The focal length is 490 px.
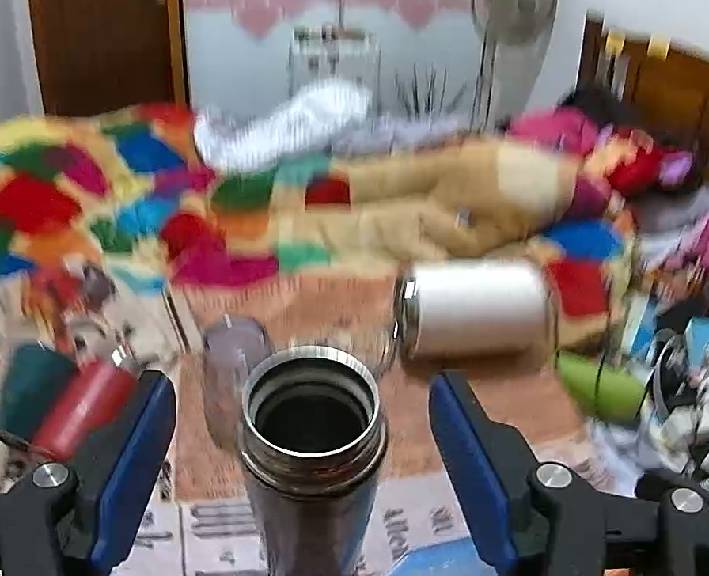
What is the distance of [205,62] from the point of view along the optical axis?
1.94m

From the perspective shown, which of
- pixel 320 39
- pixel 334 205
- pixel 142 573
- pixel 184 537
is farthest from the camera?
pixel 320 39

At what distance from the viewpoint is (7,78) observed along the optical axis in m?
1.96

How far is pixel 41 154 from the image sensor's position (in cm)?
77.1

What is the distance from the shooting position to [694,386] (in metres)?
0.63

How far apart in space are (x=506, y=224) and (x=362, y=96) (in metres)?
0.59

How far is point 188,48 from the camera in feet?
6.18

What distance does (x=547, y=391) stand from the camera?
1.460ft

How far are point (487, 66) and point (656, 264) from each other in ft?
4.22

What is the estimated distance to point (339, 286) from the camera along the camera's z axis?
669 millimetres

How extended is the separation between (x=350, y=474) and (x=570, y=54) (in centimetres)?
200.4

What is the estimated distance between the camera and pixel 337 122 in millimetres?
1003

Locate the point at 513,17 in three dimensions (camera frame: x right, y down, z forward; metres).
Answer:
(0.643, -1.027, 1.611)

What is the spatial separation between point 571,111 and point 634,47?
32.6 cm

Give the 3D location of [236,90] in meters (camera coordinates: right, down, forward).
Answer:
(-0.530, -0.901, 2.051)

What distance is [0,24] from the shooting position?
5.850 feet

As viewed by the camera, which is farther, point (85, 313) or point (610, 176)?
point (610, 176)

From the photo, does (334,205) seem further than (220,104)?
No

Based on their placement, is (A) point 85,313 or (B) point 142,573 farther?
(A) point 85,313

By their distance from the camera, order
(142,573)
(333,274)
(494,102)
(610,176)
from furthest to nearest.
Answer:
(494,102), (610,176), (333,274), (142,573)

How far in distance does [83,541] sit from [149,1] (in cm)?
284.0

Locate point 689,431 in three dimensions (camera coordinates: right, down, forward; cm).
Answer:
(48.2, 21.0, 55.3)

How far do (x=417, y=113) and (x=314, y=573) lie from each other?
2.31 metres
